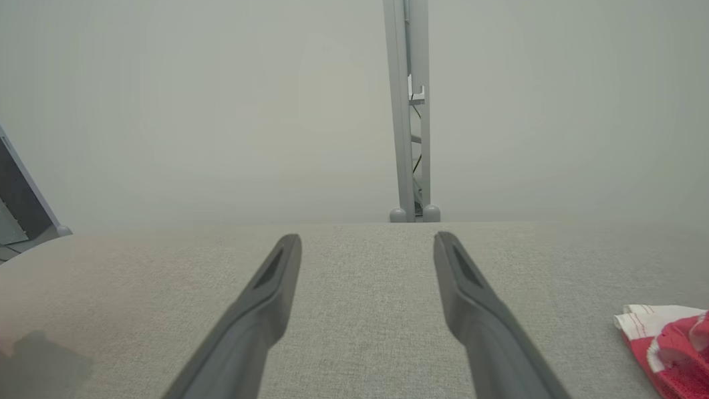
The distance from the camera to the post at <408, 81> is 651 millimeters.
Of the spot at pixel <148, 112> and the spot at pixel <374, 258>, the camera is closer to the spot at pixel <374, 258>.
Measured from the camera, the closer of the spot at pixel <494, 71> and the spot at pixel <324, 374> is the spot at pixel <324, 374>.
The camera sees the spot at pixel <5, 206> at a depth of 1369 millimeters.
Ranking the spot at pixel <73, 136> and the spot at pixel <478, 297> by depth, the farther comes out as the spot at pixel <73, 136>.
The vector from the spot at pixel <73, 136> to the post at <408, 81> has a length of 808 millimeters.
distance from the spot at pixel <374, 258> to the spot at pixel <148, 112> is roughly 663 millimeters
